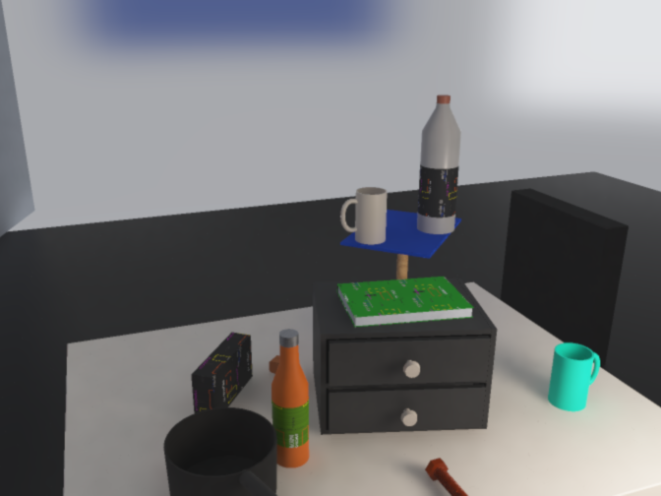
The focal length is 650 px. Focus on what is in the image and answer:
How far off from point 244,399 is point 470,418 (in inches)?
16.64

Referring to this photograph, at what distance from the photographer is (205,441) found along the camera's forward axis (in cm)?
105.4

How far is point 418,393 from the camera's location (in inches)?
43.83

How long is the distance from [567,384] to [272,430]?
561 millimetres

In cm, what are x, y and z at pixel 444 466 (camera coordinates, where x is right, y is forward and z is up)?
(17.9, 103.2, -34.6)

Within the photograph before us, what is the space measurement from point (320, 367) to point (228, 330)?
0.462 m

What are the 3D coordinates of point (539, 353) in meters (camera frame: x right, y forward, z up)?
(0.451, 1.421, -0.229)

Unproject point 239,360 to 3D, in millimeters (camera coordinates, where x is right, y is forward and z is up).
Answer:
(-176, 1243, -218)

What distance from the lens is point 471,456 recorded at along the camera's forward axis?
43.00 inches

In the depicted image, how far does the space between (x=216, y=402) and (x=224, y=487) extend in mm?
274

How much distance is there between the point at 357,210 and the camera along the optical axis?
4.735ft

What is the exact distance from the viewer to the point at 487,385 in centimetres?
113.3

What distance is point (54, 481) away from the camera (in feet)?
7.637

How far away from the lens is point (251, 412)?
1038 mm

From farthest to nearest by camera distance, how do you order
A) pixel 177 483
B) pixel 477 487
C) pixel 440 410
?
1. pixel 440 410
2. pixel 477 487
3. pixel 177 483

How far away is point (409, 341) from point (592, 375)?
1.379ft

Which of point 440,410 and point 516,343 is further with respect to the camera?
point 516,343

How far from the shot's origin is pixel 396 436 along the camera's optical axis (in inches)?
44.84

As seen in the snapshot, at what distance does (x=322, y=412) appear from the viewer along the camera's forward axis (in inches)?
44.26

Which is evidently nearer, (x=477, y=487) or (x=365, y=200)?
(x=477, y=487)

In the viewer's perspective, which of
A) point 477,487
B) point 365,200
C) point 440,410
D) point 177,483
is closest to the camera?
point 177,483

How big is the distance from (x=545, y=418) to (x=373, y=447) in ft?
1.084
